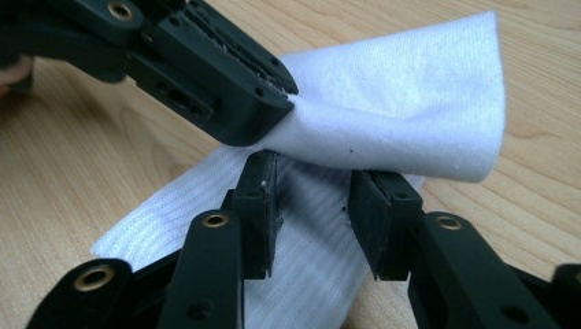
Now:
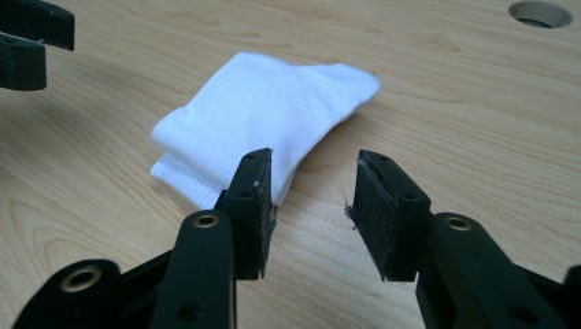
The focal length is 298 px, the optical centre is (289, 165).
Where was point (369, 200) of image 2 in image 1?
on the gripper
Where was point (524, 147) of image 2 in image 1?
out of view
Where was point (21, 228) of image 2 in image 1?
[136, 142]
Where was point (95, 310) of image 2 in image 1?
on the gripper
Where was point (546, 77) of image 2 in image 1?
out of view
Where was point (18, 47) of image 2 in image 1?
moved
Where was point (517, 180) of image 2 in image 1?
out of view
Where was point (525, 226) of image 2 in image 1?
out of view
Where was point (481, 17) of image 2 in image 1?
out of view
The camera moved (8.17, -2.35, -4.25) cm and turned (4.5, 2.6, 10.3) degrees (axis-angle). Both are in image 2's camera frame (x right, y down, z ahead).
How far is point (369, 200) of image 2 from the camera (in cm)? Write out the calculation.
In image 1: it moves with the camera, so can't triangulate
Estimated depth ≈ 9.3 cm
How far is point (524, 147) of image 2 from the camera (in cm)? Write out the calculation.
In image 1: out of view, so can't triangulate
Estimated depth ≈ 17.9 cm
